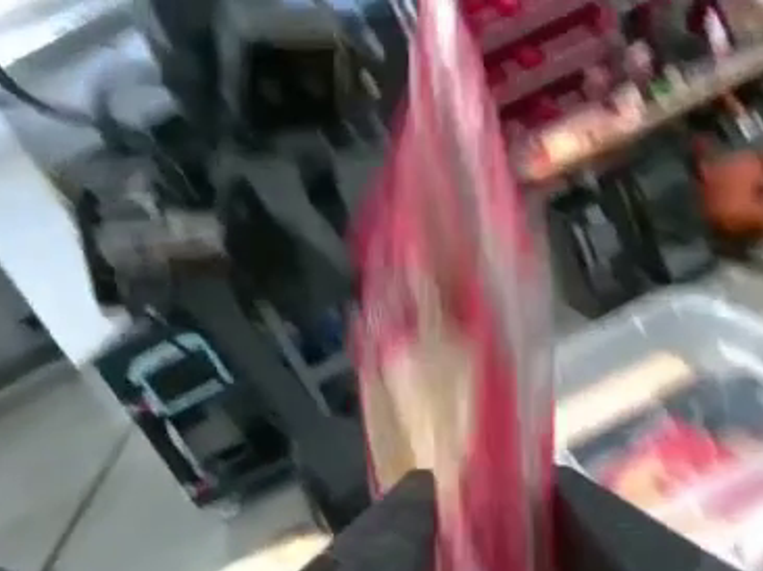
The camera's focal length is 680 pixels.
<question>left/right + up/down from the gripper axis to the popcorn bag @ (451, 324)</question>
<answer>It's 5 mm left and 26 mm up in the gripper's frame.</answer>
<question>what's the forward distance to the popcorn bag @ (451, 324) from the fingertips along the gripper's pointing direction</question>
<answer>It's 8 mm.</answer>
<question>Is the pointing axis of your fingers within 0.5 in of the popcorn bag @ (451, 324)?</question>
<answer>no</answer>
